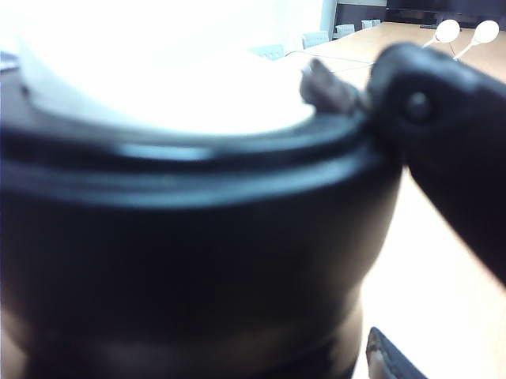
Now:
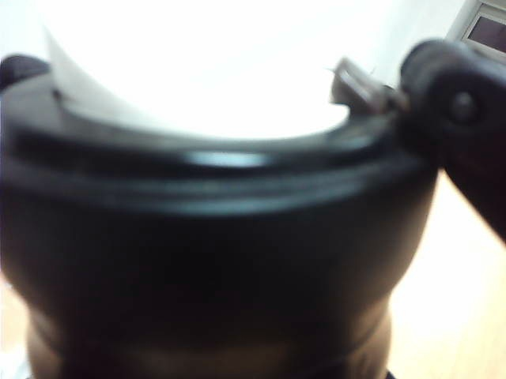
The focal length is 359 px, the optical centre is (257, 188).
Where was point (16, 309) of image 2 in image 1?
out of view
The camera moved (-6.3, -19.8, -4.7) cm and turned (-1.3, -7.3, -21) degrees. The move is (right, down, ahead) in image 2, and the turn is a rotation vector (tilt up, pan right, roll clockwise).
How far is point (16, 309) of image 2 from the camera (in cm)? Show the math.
Same point in image 1: out of view, so can't triangulate
Depth ≈ 38.2 cm
